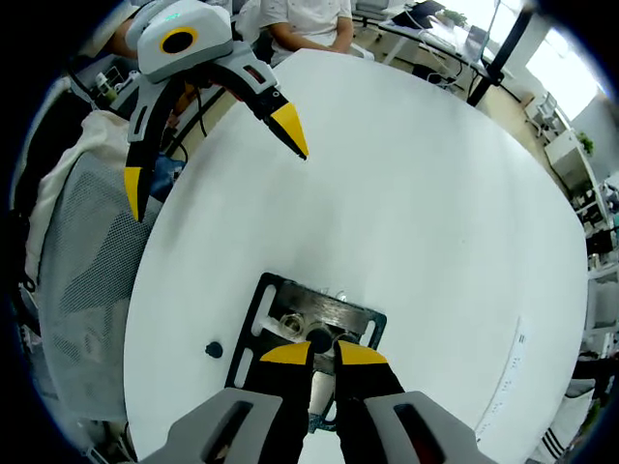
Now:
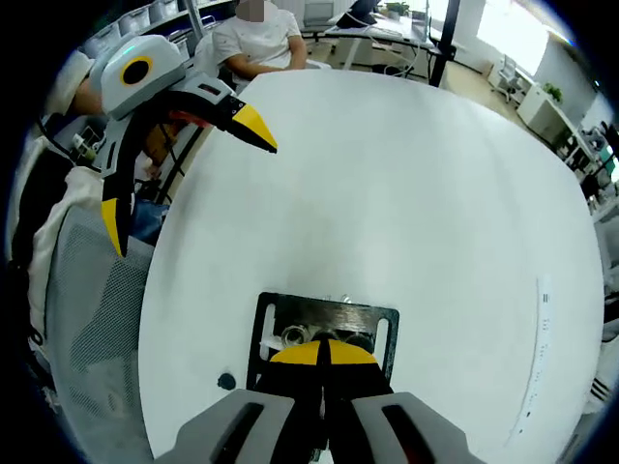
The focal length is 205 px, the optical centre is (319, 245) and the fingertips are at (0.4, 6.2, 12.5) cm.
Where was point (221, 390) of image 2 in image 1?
[208, 356]
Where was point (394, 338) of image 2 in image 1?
[377, 340]
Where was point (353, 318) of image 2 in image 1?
[346, 316]
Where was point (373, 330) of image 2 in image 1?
[362, 330]
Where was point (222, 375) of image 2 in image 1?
[211, 343]
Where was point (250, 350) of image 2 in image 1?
[243, 325]
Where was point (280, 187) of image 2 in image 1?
[300, 172]
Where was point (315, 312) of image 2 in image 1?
[313, 305]
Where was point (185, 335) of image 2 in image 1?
[180, 299]
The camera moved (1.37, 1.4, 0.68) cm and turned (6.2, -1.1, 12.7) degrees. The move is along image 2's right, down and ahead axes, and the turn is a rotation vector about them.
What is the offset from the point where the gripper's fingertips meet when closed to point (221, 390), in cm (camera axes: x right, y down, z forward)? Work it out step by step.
In image 1: (208, 356)
Lens distortion: too large to triangulate
Depth ≈ 16.3 cm
Right of the camera ≈ -10.6 cm
Down from the camera ≈ 15.8 cm
From the fingertips = (right, down, depth) - fingertips = (-10.6, 15.8, 16.3) - (0.4, 6.2, 12.5) = (-11.0, 9.6, 3.8) cm
Between the fingers? no
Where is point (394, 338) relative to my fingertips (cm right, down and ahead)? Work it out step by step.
In image 1: (377, 340)
Lens distortion: too large to triangulate
Depth ≈ 17.1 cm
Right of the camera ≈ 7.1 cm
Down from the camera ≈ 8.9 cm
From the fingertips = (right, down, depth) - fingertips = (7.1, 8.9, 17.1) - (0.4, 6.2, 12.5) = (6.7, 2.7, 4.6) cm
Between the fingers? no
